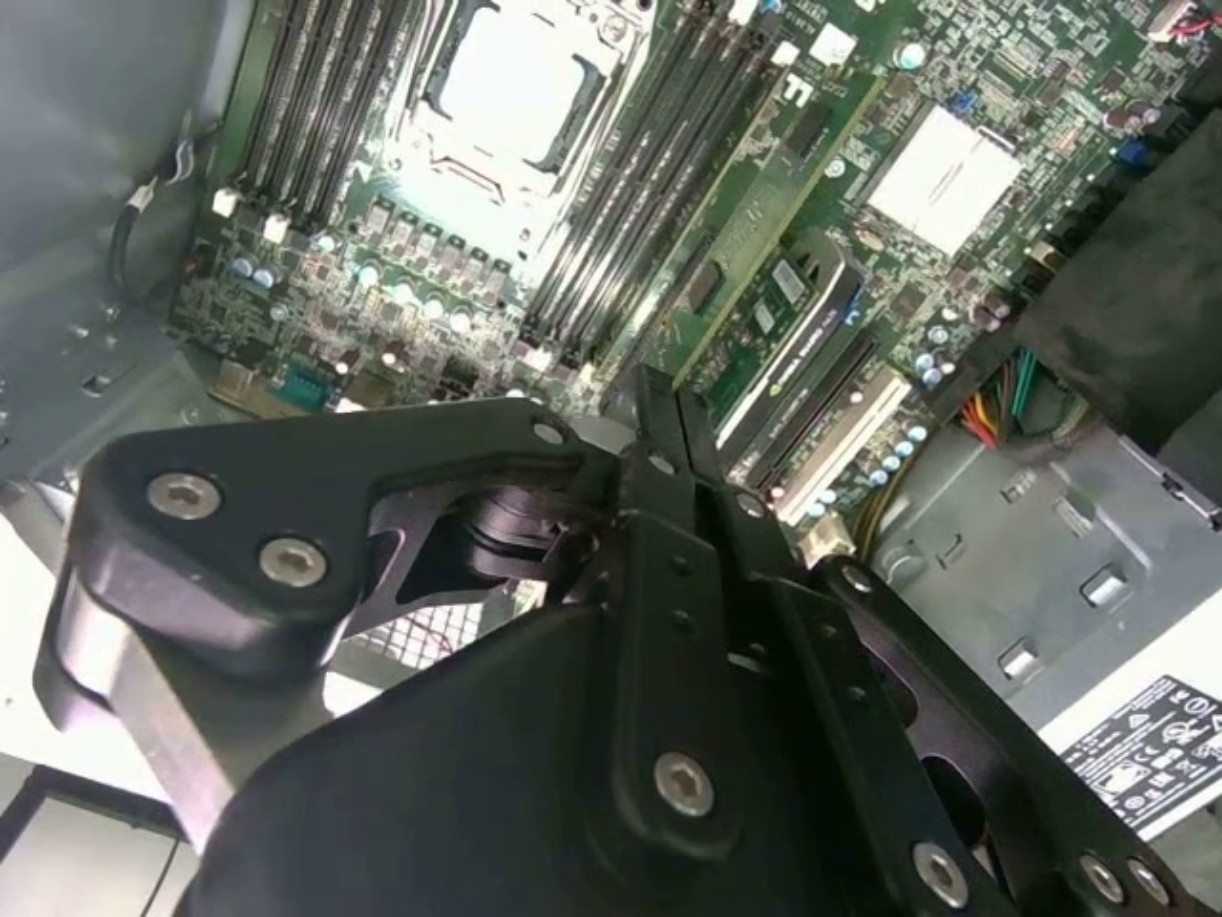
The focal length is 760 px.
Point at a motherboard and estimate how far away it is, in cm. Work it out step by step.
Location: (774, 201)
Edge pixels: (186, 265), (1047, 265)
Apparent size = 1047 - 186 = 861 px
Real size ~ 35.1 cm
Depth = focal length * real size / apparent size = 760 * 35.1 / 861 = 31.0 cm
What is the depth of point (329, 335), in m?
0.33
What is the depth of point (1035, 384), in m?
0.30
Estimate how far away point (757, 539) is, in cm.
12.3
